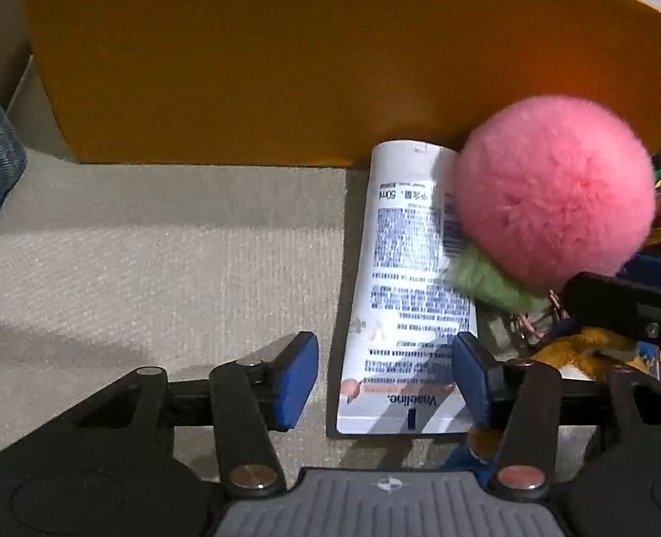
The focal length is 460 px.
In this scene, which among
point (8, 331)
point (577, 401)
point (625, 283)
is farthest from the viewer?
point (8, 331)

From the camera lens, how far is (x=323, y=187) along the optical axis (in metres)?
0.194

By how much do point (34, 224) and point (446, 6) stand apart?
0.179 m

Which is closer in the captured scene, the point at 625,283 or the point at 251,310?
the point at 625,283

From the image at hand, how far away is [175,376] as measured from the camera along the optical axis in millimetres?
155

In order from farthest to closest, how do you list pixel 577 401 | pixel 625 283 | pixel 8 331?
pixel 8 331 → pixel 625 283 → pixel 577 401

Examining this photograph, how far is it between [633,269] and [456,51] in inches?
4.38

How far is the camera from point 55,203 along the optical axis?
0.170 metres

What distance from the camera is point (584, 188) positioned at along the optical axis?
12.8 centimetres

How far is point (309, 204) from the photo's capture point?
0.626 feet

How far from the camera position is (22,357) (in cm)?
14.5

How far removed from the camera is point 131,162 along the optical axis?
0.180 metres

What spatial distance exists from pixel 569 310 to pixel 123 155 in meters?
0.183

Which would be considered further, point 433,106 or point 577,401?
point 433,106

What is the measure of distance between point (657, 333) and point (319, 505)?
0.371 ft

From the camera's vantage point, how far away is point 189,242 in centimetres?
17.5

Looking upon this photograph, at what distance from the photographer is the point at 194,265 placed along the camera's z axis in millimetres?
172

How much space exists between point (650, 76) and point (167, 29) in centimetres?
18.2

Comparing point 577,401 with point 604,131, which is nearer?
point 577,401

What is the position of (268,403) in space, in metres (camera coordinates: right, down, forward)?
(-0.015, 0.031, 0.101)

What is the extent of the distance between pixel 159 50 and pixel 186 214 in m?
0.071

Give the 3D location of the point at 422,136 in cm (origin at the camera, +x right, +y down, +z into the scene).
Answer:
(3.7, -5.3, 17.7)

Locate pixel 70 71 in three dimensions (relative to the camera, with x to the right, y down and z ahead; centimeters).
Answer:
(-9.1, -6.4, 12.6)
